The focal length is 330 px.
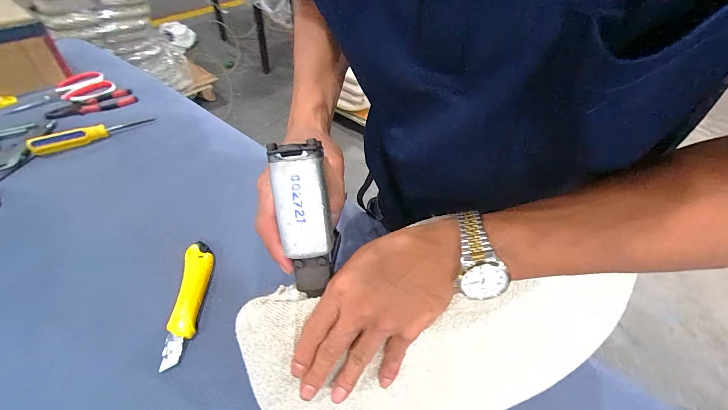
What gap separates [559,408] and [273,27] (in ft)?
7.653

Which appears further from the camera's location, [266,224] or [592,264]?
[266,224]

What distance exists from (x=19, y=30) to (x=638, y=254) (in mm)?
1012

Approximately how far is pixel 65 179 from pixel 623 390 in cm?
86.7

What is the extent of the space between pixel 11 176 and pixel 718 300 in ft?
7.634

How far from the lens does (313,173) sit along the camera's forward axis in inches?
9.89

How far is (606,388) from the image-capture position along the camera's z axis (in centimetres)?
41.9

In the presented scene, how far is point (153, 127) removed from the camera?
67.6 cm

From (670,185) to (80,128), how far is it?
2.652 ft

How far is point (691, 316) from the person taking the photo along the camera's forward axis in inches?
53.57

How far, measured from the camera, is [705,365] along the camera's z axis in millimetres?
1235

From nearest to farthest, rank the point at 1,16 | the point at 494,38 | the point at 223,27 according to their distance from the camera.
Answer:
the point at 494,38, the point at 1,16, the point at 223,27

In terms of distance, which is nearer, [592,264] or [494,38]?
[494,38]

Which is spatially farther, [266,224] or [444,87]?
[266,224]

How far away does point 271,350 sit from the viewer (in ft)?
0.915

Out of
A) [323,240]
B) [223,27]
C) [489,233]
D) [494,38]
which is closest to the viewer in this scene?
[494,38]

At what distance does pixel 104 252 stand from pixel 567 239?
705 millimetres

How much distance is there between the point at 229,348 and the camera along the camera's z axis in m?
0.665

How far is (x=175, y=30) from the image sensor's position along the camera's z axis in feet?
7.183

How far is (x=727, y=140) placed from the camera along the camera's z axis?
0.678 feet

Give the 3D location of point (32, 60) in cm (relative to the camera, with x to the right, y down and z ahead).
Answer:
(-65.4, -28.6, 64.7)

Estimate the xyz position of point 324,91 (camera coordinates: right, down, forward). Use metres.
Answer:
(-0.042, -0.120, 0.345)

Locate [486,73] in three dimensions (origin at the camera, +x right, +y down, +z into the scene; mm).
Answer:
(69, -74, 185)
